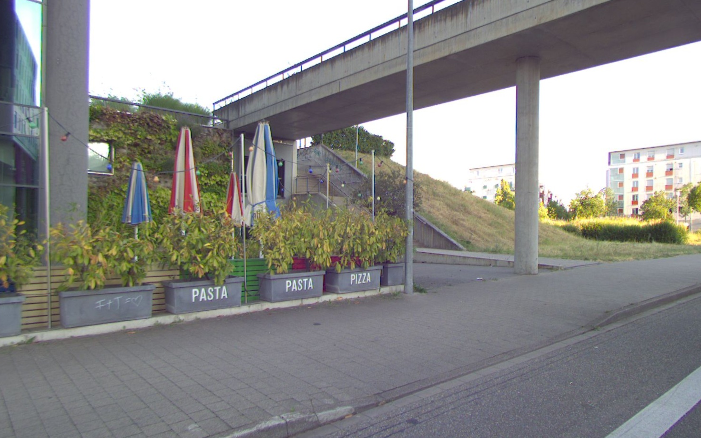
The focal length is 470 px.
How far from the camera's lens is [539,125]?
40.2ft

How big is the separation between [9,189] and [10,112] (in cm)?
190

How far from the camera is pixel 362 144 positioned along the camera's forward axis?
2980 centimetres

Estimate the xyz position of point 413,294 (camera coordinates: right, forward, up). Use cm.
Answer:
(115, 858, -133)

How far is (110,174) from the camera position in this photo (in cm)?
1864

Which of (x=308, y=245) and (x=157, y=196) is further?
(x=157, y=196)

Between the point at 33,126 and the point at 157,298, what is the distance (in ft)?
8.67

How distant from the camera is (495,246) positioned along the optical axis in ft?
63.2

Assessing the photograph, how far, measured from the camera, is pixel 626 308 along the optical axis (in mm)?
7309

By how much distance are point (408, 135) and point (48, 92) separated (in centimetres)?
597

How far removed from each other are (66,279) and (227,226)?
203cm

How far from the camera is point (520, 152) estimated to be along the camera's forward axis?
12349 millimetres

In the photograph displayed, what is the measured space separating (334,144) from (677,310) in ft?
73.3

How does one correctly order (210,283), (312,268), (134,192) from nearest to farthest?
1. (210,283)
2. (312,268)
3. (134,192)

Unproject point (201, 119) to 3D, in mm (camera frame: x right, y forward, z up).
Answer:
(-7377, 23704, 4721)

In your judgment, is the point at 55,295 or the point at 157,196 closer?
the point at 55,295

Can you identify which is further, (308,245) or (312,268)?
(312,268)

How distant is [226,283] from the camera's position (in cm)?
679

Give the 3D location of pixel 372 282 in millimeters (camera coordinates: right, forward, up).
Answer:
(397, 8554, -1116)

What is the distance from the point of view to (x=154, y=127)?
19.4 meters

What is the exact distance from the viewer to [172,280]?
6483 mm

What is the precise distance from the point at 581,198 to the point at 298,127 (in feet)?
202

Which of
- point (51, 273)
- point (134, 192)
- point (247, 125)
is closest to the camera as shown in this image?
point (51, 273)
